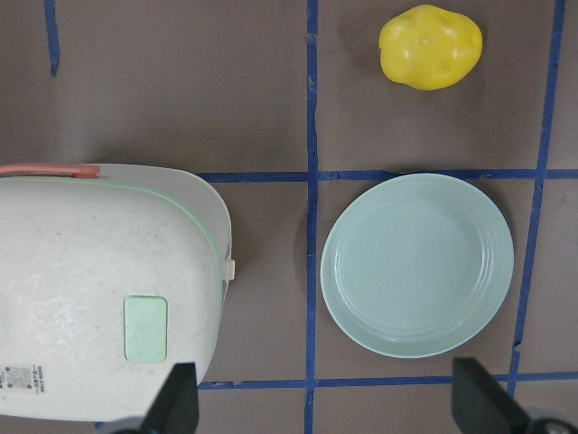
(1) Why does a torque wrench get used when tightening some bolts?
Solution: It lets you tighten a bolt to a set torque, so it is neither too loose nor too tight.
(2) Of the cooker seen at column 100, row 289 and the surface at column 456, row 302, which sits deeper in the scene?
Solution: the surface at column 456, row 302
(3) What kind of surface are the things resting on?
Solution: They are on a flat, brownish-grey surface divided into a grid by strips of tape.
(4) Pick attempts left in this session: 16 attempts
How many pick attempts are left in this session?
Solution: 16 attempts
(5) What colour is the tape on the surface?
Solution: Dark blue
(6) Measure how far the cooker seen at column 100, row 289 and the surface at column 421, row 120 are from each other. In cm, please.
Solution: ~32.7 cm
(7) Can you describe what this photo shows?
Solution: A view from above shows a rounded white appliance that looks like a rice cooker, a pale round plate and a lumpy yellow object. They sit on a flat surface marked with lines of tape. Two dark gripper fingers show at the bottom edge.
